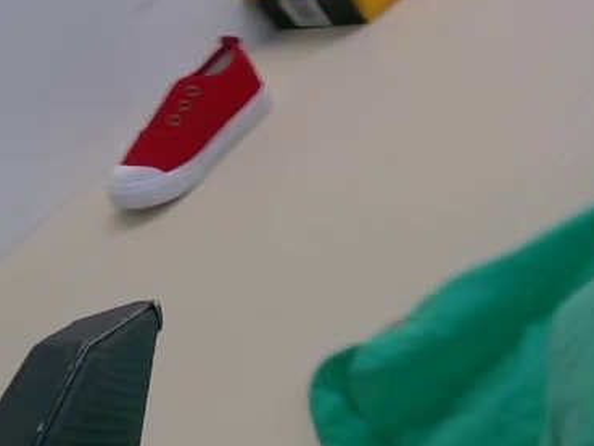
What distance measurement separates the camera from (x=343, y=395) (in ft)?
0.793

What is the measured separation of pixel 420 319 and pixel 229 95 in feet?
1.117

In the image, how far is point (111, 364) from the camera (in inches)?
3.11

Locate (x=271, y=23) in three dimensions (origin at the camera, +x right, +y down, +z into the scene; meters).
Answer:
(-0.026, -0.201, 0.657)

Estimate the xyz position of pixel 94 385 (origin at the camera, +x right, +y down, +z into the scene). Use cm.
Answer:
(-2.4, 1.9, 7.3)

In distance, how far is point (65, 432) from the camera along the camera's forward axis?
65mm

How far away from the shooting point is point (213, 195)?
19.64 inches

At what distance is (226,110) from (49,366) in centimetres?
46.5

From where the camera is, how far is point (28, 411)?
0.217ft

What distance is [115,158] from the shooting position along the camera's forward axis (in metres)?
0.563

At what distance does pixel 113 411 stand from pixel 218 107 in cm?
45.9

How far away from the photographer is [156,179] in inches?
19.62

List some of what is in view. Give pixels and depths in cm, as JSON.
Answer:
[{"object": "red shoe", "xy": [189, 128], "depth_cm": 50.6}]

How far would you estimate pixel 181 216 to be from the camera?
0.500 m
